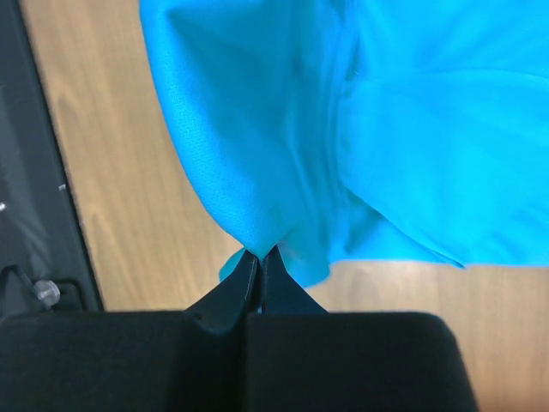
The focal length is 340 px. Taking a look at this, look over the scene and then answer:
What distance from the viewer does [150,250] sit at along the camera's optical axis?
31.2cm

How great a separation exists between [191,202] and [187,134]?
17.9 centimetres

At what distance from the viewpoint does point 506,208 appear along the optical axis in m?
0.229

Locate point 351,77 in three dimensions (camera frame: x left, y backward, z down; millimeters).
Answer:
(-51, -228, -89)

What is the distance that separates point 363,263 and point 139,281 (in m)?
0.211

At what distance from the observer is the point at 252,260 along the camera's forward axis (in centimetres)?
12.4

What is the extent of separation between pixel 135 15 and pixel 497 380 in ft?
1.339

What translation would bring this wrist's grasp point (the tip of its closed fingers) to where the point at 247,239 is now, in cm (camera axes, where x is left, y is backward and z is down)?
(0.5, 1.9, -0.7)

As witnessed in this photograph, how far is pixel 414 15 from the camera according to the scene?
208mm

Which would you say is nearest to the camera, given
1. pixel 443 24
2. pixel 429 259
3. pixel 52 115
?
pixel 443 24

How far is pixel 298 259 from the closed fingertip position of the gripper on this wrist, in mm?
37

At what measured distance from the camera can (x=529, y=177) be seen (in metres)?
0.221

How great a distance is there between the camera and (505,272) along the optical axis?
247 millimetres

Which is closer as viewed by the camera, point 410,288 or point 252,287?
point 252,287

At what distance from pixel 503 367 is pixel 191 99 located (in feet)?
1.007

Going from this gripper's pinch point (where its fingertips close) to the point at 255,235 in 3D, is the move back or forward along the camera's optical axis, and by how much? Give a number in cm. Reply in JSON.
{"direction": "back", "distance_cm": 1.8}

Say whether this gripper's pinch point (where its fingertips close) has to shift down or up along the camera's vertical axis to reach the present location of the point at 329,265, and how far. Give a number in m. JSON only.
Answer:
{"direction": "down", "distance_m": 0.025}

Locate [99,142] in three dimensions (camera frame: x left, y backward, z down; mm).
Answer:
(157, -296, -57)

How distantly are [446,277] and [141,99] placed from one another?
0.282 metres

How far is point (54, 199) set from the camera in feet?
1.048

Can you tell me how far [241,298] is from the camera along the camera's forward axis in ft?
0.289

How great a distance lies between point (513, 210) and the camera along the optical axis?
0.229 m

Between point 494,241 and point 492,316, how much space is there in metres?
0.064

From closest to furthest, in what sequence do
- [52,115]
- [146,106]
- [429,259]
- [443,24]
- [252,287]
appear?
[252,287] < [443,24] < [429,259] < [146,106] < [52,115]

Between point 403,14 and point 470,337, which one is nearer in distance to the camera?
point 403,14

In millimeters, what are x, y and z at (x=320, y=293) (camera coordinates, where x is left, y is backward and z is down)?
(-37, -285, 72)
